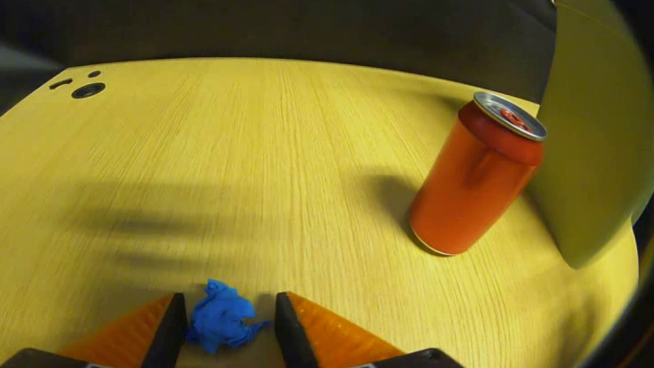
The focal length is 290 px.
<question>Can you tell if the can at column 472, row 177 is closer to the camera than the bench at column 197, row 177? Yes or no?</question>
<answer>Yes.</answer>
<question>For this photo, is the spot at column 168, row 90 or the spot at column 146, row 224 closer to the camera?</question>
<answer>spot at column 146, row 224</answer>
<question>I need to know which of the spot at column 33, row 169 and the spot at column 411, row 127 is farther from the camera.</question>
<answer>spot at column 411, row 127</answer>
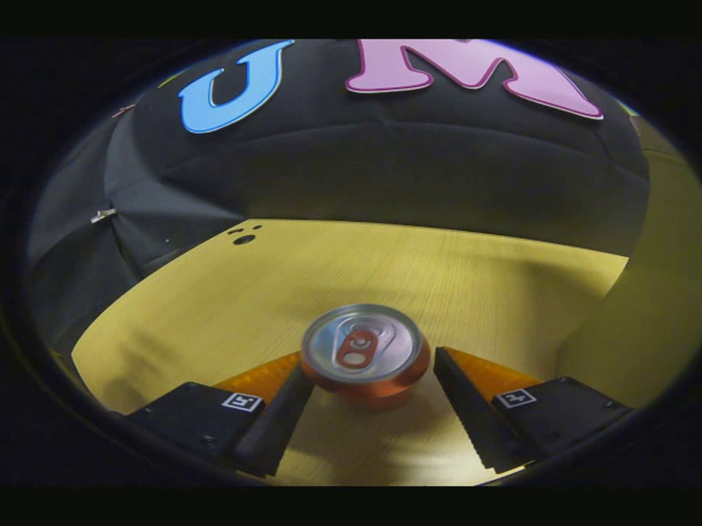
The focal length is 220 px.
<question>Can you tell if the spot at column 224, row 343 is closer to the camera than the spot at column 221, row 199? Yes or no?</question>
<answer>Yes.</answer>
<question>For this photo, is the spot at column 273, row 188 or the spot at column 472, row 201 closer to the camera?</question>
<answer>spot at column 472, row 201</answer>
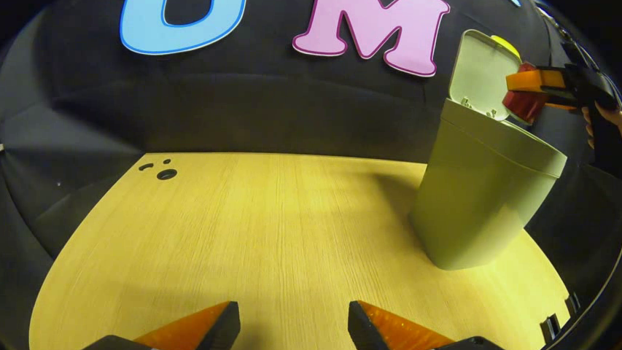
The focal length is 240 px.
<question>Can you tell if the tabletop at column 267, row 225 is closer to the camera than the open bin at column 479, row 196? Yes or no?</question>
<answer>No.</answer>
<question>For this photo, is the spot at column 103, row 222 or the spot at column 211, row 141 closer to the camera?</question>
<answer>spot at column 103, row 222</answer>
